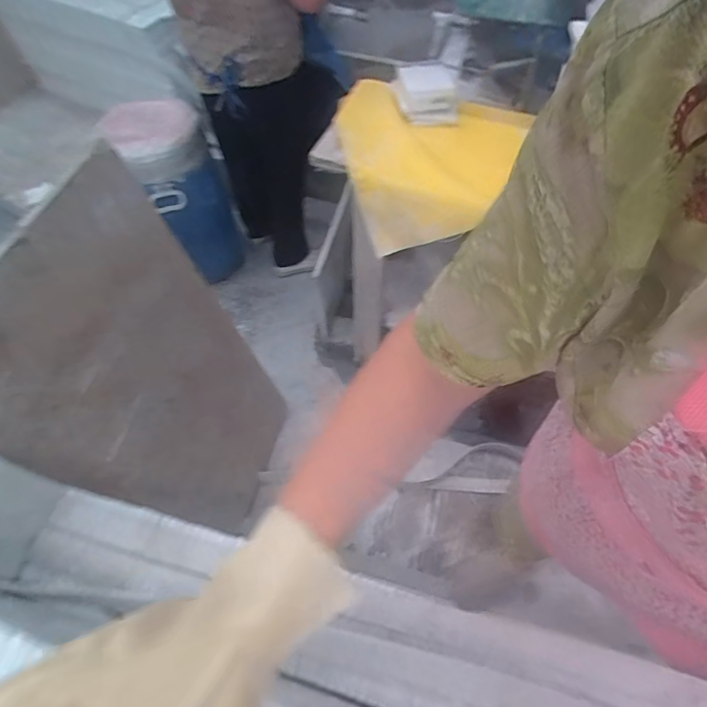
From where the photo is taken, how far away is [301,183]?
1.82 meters

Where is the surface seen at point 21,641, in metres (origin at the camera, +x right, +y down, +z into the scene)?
(-0.206, 0.179, 0.288)

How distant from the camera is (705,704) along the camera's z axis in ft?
1.34

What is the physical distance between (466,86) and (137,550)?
4.133 feet

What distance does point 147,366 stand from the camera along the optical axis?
29.20 inches

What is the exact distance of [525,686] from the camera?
41.3 cm

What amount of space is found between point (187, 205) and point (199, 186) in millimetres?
67

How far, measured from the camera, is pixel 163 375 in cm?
78.1

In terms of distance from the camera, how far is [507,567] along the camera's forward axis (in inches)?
39.70

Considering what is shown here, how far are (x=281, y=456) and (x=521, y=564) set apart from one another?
609 mm

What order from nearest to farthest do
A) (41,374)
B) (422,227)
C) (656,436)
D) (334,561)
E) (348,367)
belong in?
1. (656,436)
2. (334,561)
3. (41,374)
4. (422,227)
5. (348,367)

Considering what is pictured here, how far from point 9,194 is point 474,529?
6.126 ft

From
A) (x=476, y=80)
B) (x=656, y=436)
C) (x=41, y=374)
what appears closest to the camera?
(x=656, y=436)

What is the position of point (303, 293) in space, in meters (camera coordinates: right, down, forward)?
(-0.189, -0.228, 1.774)

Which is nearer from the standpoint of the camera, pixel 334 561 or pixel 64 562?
pixel 334 561

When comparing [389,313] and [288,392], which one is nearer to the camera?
[389,313]

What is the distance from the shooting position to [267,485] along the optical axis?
3.780ft

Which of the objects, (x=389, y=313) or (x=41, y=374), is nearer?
(x=41, y=374)

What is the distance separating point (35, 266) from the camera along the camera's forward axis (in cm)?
54.1

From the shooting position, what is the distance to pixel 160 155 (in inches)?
49.92

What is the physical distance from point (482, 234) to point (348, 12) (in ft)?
4.92

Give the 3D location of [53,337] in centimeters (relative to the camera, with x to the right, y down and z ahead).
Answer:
(-37.1, -2.0, 57.3)

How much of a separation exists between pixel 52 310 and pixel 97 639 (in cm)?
44.6
